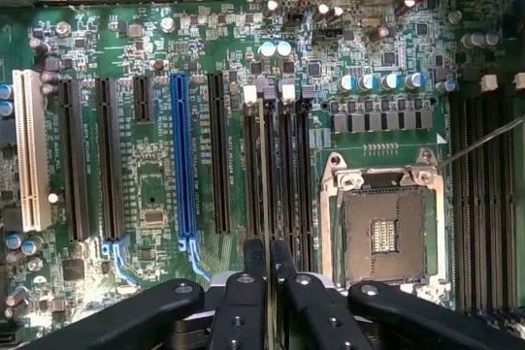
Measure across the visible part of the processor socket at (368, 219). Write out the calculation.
Real size ~ 7.8 cm
Opposite edges: (320, 222), (444, 216)
Apparent size = sqrt((444 - 320)**2 + (222 - 216)**2) = 124 px
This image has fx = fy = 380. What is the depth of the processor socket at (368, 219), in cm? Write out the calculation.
Distance from the camera = focal length * real size / apparent size = 380 * 7.8 / 124 = 23.9 cm
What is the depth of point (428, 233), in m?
0.231
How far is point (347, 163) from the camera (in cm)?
22.8
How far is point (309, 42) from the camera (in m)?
0.225
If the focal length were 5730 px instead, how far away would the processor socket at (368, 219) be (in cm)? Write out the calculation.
Distance from the camera = focal length * real size / apparent size = 5730 * 7.8 / 124 = 360.4 cm
